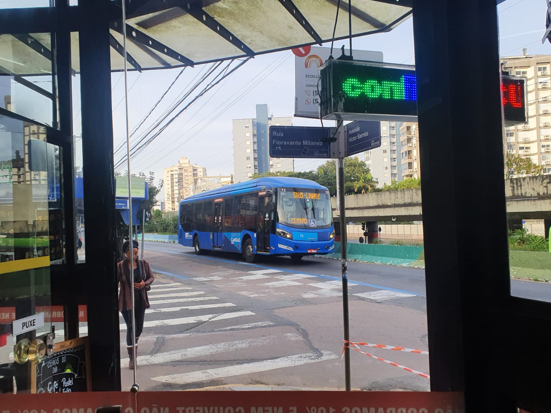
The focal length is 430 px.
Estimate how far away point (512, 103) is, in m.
2.100
